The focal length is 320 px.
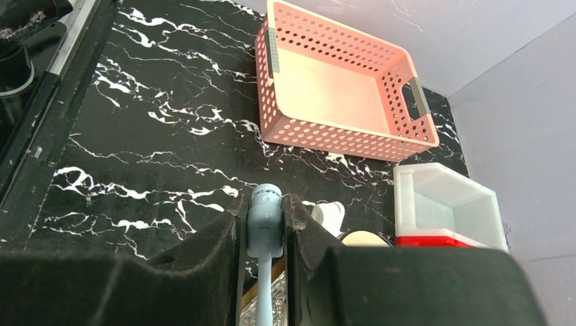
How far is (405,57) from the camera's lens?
0.589m

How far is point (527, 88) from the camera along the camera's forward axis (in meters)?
0.630

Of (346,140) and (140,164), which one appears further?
(346,140)

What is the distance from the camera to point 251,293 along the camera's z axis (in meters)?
0.328

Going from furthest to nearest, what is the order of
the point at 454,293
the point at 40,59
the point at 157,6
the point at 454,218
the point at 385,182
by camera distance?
the point at 454,218
the point at 385,182
the point at 157,6
the point at 40,59
the point at 454,293

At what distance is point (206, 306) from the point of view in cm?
7.2

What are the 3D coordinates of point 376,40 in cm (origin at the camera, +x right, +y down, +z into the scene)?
(15.5, -21.4, 56.0)

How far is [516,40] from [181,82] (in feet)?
2.121

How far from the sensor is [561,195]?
54.3cm

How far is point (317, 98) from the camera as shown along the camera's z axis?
1.787 ft

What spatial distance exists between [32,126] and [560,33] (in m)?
0.848

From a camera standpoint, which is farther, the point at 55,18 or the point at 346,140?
the point at 346,140

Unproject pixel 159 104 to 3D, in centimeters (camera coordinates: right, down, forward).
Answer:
(-16.4, -7.5, 40.1)

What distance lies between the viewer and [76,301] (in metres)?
0.031

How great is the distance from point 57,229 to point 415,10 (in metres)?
0.631

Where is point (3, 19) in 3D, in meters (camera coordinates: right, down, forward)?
(-0.216, -0.109, 0.236)

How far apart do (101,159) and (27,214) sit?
0.083 metres

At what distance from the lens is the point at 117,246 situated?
12.32 inches

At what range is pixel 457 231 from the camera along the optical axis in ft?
1.864

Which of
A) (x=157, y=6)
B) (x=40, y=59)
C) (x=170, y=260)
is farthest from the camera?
(x=157, y=6)

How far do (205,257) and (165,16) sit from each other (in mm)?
485

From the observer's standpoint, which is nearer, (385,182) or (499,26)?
(385,182)

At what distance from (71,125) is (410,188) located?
459mm
